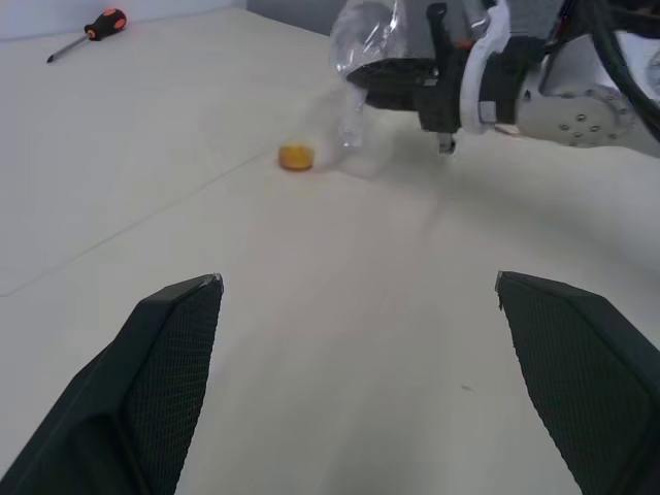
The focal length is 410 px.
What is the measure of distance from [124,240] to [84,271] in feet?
0.107

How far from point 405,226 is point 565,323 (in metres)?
0.238

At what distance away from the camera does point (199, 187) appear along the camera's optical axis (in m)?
0.317

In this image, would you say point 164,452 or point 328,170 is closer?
point 164,452

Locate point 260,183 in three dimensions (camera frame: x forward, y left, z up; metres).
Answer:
(0.332, 0.055, 0.056)

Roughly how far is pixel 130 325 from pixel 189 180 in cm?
27.1

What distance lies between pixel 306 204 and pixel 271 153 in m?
0.083

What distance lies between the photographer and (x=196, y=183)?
321 mm

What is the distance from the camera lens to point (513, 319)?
3.76 inches

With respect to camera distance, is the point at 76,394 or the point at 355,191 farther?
the point at 355,191

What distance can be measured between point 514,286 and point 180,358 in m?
0.075

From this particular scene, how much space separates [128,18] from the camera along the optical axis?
60.3 cm

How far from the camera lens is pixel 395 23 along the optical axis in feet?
1.037

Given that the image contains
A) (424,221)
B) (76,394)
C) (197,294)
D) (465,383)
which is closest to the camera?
(76,394)

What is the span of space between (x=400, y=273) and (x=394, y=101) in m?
0.142

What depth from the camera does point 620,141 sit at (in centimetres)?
25.6

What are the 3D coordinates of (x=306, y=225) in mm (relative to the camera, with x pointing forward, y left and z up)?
(297, 16, 19)

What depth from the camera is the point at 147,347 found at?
2.58 inches

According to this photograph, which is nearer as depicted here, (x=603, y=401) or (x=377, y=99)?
(x=603, y=401)

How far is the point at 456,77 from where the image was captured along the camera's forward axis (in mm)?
281

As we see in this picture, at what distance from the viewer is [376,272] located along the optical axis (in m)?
0.269

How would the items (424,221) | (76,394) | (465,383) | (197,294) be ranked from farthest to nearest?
(424,221) → (465,383) → (197,294) → (76,394)

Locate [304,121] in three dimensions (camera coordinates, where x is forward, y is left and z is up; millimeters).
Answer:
(425, 25, 136)
